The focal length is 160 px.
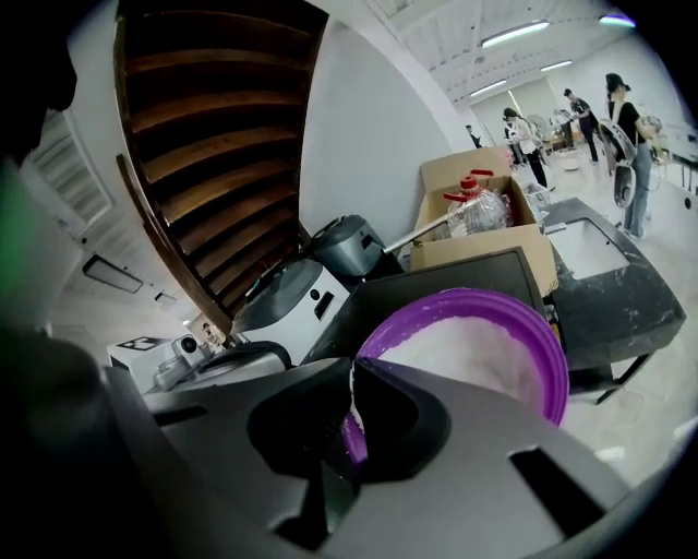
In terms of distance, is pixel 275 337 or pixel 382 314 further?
pixel 275 337

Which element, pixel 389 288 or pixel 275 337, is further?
pixel 275 337

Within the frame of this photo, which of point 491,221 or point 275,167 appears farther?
point 275,167

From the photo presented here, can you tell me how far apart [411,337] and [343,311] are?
1.463ft

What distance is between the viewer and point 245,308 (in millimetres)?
691

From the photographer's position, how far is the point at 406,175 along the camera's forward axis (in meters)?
1.098

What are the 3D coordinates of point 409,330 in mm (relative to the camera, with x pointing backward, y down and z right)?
(-172, 58, 62)

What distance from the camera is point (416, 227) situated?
76.1 centimetres

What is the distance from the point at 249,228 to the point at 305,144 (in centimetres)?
91.7

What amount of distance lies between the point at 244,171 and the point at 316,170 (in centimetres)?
62.6

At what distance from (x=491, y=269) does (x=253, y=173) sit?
59.68 inches

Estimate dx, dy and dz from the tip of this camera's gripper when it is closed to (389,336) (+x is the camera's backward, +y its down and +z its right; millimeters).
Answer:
(-63, 10, 46)

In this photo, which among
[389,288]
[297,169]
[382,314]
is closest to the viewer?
[382,314]

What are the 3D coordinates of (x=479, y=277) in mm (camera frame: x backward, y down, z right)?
(-329, 0, 291)

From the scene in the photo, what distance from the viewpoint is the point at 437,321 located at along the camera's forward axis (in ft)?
0.543

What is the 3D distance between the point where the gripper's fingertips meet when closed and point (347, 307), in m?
0.504

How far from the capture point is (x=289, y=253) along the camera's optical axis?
2.035m

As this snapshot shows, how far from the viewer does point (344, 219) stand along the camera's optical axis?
3.827 ft

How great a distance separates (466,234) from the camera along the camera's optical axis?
0.608 m

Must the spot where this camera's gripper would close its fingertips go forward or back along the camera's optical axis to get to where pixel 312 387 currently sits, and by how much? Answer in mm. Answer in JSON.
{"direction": "back", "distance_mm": 37}

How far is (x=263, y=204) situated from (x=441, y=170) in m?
1.418

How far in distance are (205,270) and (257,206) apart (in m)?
0.682

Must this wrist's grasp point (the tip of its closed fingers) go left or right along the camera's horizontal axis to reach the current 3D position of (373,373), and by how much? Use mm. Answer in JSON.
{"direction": "right", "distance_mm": 18}

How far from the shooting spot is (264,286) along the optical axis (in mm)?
702

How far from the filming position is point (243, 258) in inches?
58.12

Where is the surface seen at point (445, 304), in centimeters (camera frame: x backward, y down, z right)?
(-15.2, 2.6, 9.2)

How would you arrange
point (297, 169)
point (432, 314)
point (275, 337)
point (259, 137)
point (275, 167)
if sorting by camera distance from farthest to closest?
point (297, 169)
point (275, 167)
point (259, 137)
point (275, 337)
point (432, 314)
